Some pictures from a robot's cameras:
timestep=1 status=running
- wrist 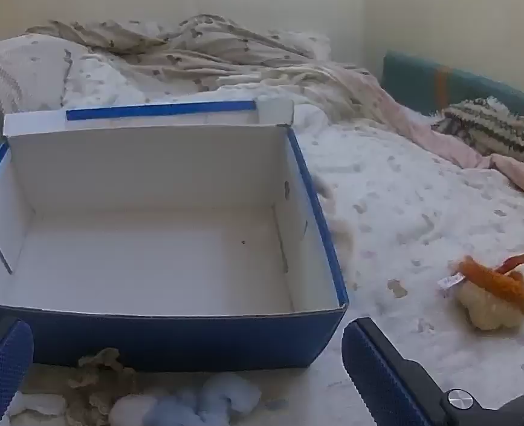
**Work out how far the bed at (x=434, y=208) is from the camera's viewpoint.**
I'd say 0.624 m.

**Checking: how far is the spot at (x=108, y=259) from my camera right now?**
0.396 m, roughly.

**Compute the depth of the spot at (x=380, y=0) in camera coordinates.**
Around 1.622 m.

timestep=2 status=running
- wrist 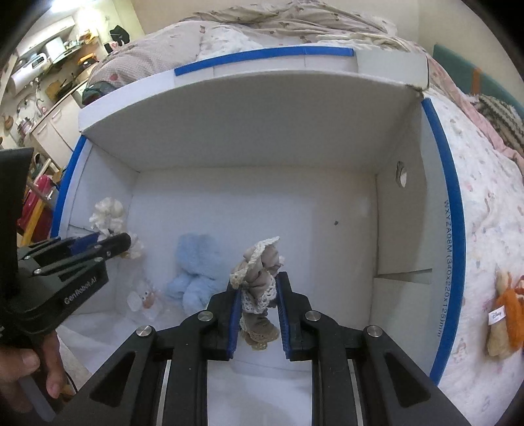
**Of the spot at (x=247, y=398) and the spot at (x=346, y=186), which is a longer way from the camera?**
The spot at (x=346, y=186) is deeper.

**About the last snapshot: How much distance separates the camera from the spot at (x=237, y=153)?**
The depth is 0.197 m.

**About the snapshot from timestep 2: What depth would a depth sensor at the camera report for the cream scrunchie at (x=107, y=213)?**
Roughly 0.160 m from the viewpoint.

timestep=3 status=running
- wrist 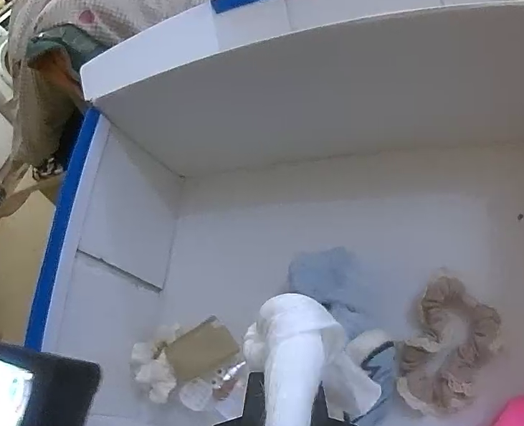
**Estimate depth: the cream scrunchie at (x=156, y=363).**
The depth is 0.298 m.

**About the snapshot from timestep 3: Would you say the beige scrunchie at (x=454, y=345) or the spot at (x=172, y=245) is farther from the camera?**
The spot at (x=172, y=245), by depth.

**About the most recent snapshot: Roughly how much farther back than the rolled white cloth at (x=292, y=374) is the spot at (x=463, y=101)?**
0.150 m more distance.

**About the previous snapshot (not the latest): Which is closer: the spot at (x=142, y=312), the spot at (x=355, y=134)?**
The spot at (x=355, y=134) is closest.

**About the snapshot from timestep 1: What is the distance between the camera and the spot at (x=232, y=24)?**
About 1.500 m from the camera.

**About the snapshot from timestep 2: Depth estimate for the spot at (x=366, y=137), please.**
It's roughly 0.139 m from the lens.

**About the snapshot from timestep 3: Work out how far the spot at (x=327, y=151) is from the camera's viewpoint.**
0.329 m, roughly.

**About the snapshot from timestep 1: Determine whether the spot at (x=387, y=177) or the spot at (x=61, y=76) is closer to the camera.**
The spot at (x=387, y=177) is closest.

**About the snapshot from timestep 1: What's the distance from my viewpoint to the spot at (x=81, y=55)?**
Somewhere near 1.158 m.

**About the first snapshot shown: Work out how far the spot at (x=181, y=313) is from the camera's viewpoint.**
Estimated at 0.358 m.

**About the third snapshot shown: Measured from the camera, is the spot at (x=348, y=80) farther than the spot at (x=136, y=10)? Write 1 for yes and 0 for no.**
0

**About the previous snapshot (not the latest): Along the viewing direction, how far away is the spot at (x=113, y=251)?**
Depth: 0.147 m.

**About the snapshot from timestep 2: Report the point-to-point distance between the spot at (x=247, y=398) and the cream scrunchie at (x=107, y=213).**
The distance is about 0.214 m.

